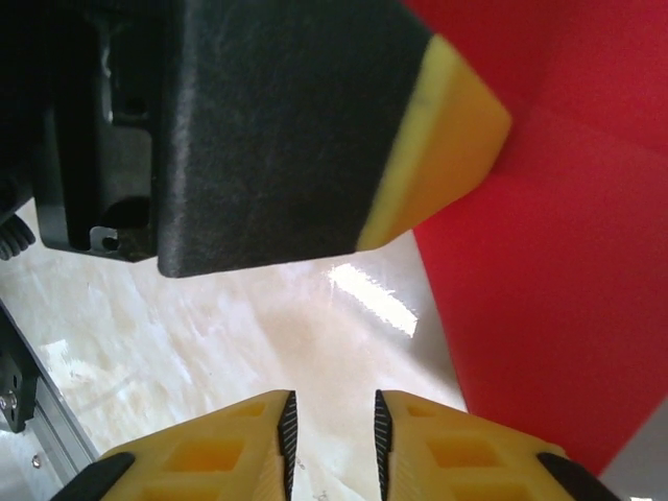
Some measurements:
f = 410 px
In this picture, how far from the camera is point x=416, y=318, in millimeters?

109

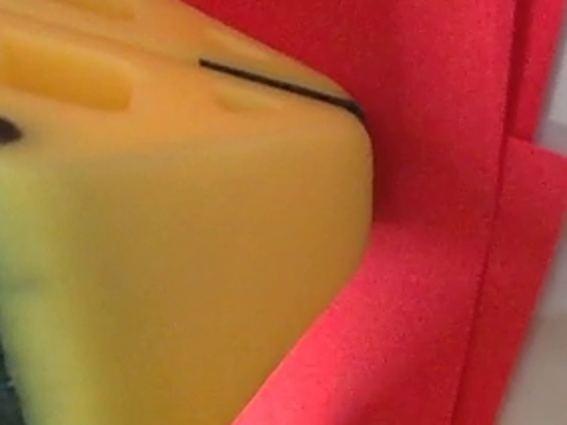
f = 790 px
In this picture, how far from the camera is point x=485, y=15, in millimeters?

67

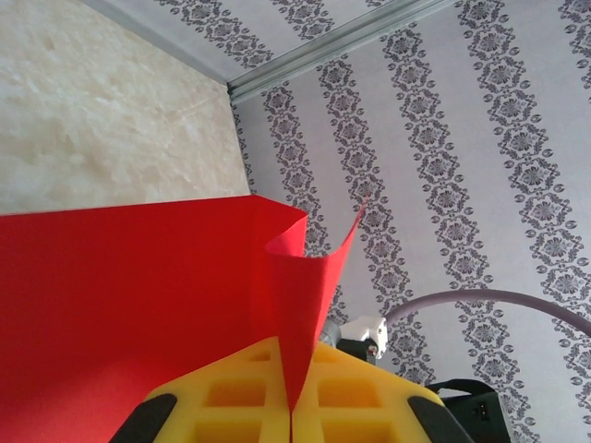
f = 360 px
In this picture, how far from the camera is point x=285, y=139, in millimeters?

779

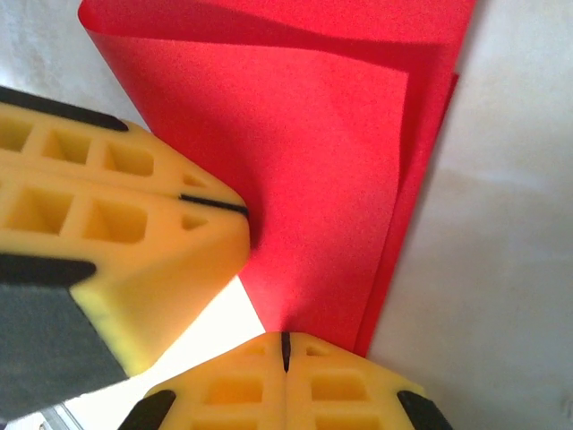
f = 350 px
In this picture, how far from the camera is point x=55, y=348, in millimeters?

61

